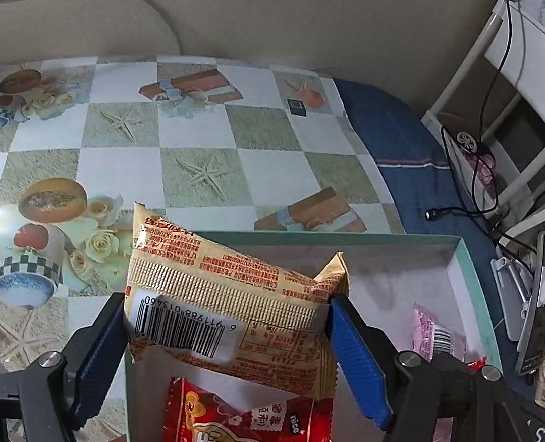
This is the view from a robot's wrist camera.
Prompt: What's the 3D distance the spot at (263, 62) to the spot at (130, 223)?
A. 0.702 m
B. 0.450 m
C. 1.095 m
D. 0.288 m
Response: D

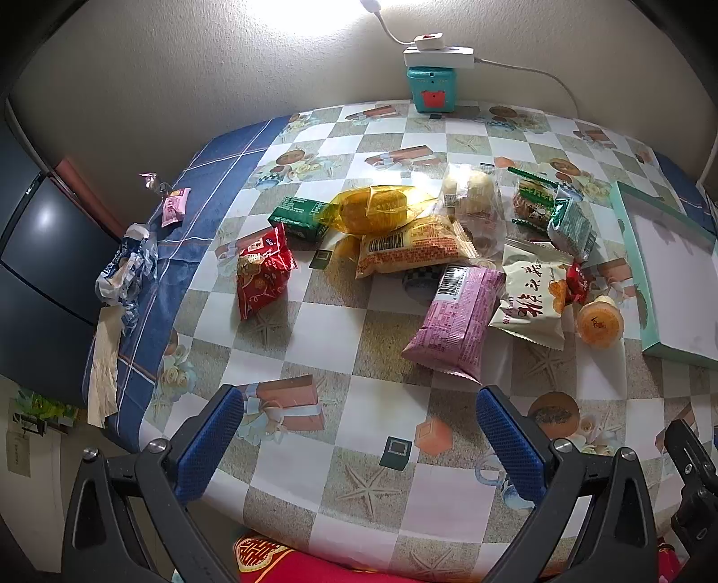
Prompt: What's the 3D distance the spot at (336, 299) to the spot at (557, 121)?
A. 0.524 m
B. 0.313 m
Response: A

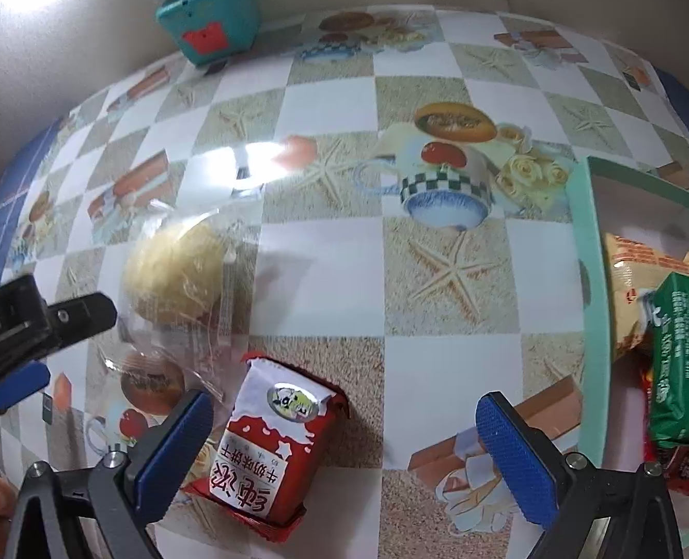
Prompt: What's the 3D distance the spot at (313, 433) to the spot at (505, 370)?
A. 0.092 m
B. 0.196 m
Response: A

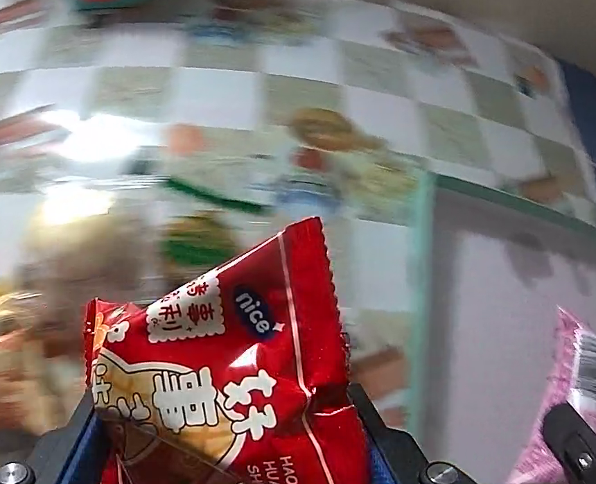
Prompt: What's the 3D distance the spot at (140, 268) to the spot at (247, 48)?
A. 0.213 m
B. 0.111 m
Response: A

